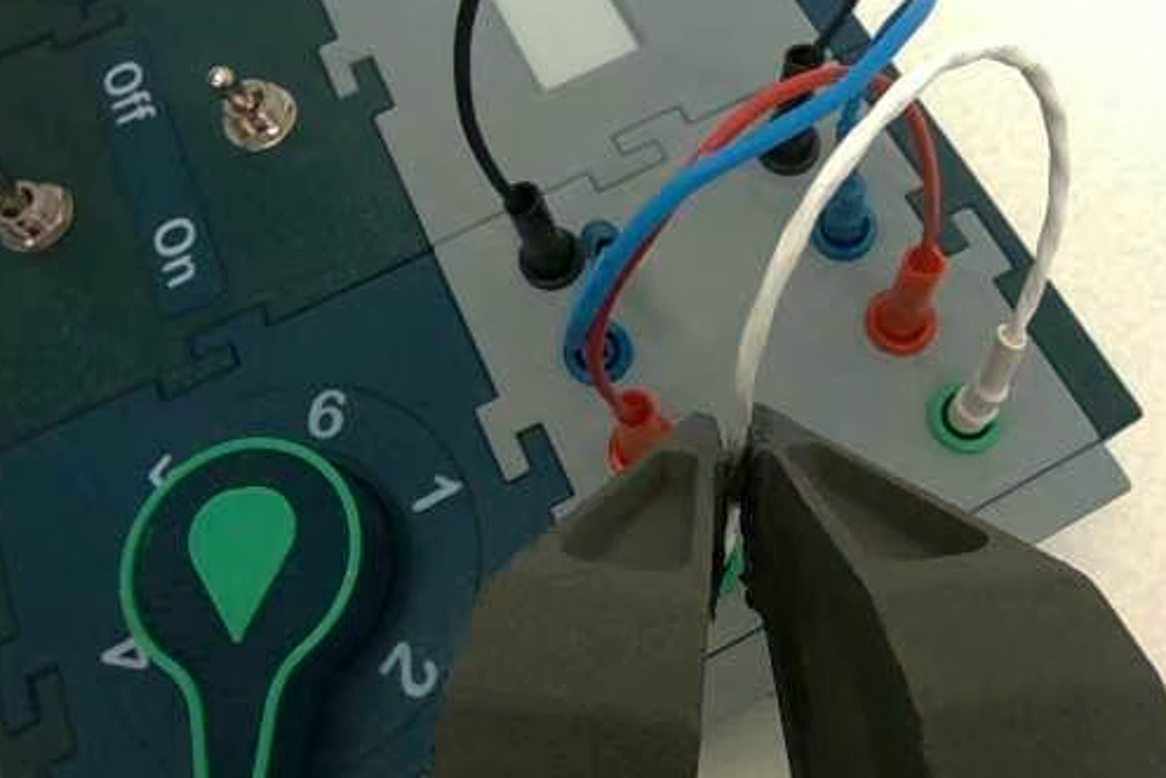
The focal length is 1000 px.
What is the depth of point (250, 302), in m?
0.21
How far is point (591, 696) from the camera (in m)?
0.07
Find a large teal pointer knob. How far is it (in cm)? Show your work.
Position in the image: (252, 565)
Endpoints: (120, 568), (323, 677)
Span in pixels = √((323 − 120)² + (677 − 568)²) = 230 px
Actual span ≈ 3.9 cm
Distance from the camera = focal length × actual span ÷ span in pixels = 1000 × 3.9 ÷ 230 = 17.0 cm
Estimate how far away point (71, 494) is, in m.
0.20
